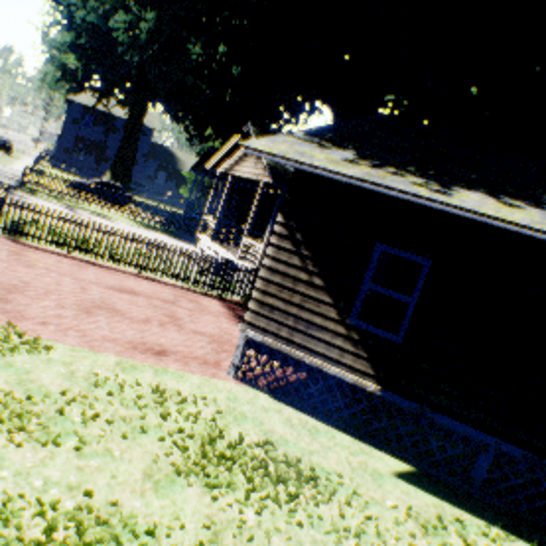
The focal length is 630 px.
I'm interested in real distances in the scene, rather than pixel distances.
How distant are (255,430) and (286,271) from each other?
135 inches

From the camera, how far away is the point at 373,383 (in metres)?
11.7

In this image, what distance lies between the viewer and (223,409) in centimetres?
1093

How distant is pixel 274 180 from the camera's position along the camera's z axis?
23.0 m

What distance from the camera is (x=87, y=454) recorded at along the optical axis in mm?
7558

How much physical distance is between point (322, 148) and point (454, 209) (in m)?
3.17

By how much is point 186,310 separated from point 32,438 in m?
10.7

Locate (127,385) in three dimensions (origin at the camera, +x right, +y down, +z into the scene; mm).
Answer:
(-2479, 1898, 10368)

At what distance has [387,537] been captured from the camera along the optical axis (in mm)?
8262

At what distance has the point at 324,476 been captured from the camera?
31.3ft

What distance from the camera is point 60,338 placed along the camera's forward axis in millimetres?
11598

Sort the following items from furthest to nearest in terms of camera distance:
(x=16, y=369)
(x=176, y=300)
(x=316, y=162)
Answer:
1. (x=176, y=300)
2. (x=316, y=162)
3. (x=16, y=369)

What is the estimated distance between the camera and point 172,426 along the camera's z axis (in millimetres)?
9355

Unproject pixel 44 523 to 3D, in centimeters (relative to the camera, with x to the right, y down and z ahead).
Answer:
(-223, 243, 588)

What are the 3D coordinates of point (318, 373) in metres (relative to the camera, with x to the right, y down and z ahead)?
(0.83, 1.97, 12.25)

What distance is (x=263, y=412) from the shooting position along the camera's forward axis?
1146 centimetres

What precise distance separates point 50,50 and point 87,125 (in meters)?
16.1

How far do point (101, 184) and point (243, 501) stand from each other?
42.2 metres

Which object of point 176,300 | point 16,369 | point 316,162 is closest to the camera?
point 16,369

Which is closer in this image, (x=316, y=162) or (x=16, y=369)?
(x=16, y=369)

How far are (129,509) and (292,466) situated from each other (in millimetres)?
3334
